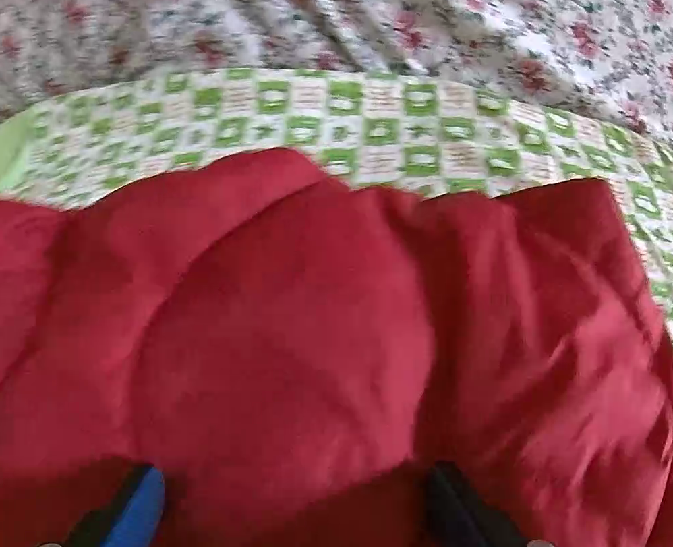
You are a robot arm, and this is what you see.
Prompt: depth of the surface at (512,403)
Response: Approx. 10.6 centimetres.

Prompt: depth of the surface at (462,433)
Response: Approx. 10.4 centimetres.

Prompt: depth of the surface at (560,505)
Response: Approx. 8.7 centimetres.

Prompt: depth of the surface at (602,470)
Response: Approx. 9.3 centimetres.

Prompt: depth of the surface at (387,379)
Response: Approx. 11.3 centimetres.

